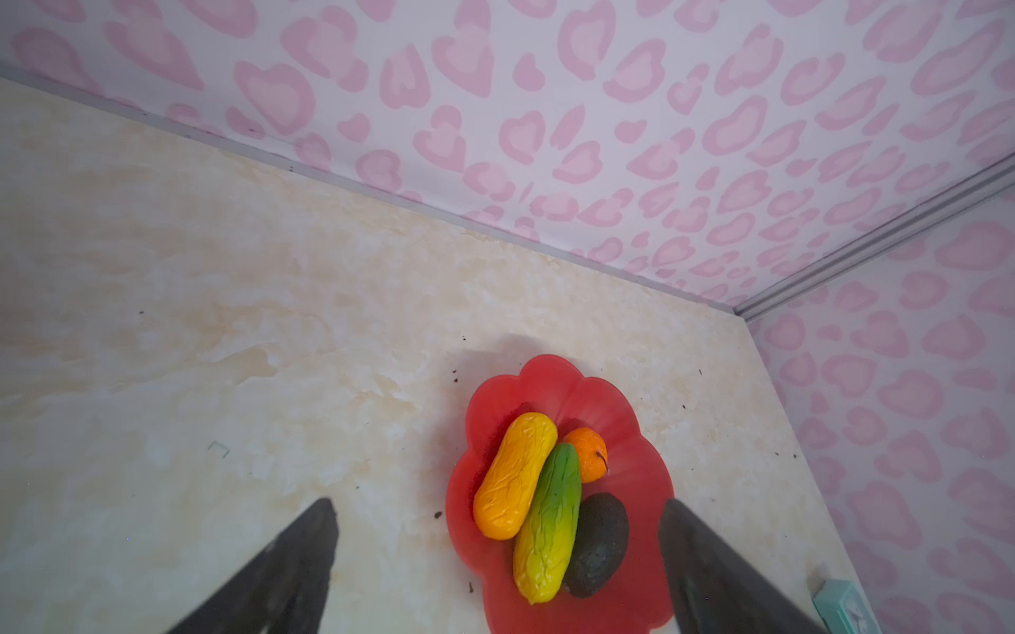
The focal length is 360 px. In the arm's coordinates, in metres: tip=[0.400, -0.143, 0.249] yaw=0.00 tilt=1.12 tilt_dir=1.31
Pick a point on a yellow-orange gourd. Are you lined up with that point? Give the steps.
Yellow-orange gourd: at (502, 500)
Where the gripper would land if lowered straight down: (346, 555)
Offset right in the image ≈ 0.112 m
Offset up in the image ≈ 0.036 m
Image right, in the arm's axes = (cos(yaw), sin(yaw)) = (cos(0.00), sin(0.00)) = (1.000, 0.000)
Image up, in the arm's axes = (-sin(yaw), cos(yaw)) = (0.000, 1.000)
Move = offset right * image right + offset up * image up = 0.112 * (1.000, 0.000) + 0.036 * (0.000, 1.000) = (0.112, 0.036) m
Target = tip + move = (0.400, -0.143) + (0.112, 0.036) = (0.512, -0.107) m
Distance to move = sqrt(0.112^2 + 0.036^2) = 0.118 m
Lined up (within 0.02 m)? 0.118 >= 0.02, so no
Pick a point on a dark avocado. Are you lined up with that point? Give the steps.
Dark avocado: at (600, 538)
Where the gripper would land if lowered straight down: (346, 555)
Offset right in the image ≈ 0.210 m
Offset up in the image ≈ 0.011 m
Image right, in the arm's axes = (cos(yaw), sin(yaw)) = (cos(0.00), sin(0.00)) = (1.000, 0.000)
Image up, in the arm's axes = (-sin(yaw), cos(yaw)) = (0.000, 1.000)
Move = offset right * image right + offset up * image up = 0.210 * (1.000, 0.000) + 0.011 * (0.000, 1.000) = (0.210, 0.011) m
Target = tip + move = (0.400, -0.143) + (0.210, 0.011) = (0.610, -0.132) m
Distance to move = sqrt(0.210^2 + 0.011^2) = 0.210 m
Lined up (within 0.02 m)? 0.210 >= 0.02, so no
